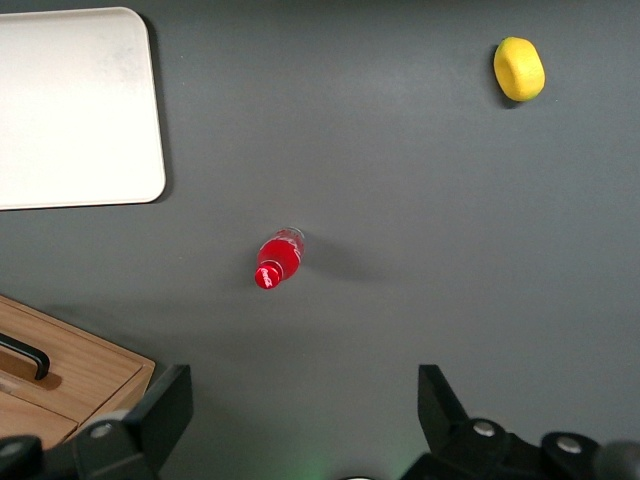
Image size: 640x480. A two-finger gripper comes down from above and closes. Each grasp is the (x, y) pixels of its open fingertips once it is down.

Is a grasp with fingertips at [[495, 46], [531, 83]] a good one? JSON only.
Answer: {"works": false, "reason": "finger_hits_object"}

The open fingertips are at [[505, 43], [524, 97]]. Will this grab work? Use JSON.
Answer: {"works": false, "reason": "too_narrow"}

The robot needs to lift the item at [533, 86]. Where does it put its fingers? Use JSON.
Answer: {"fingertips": [[481, 63], [546, 58]]}

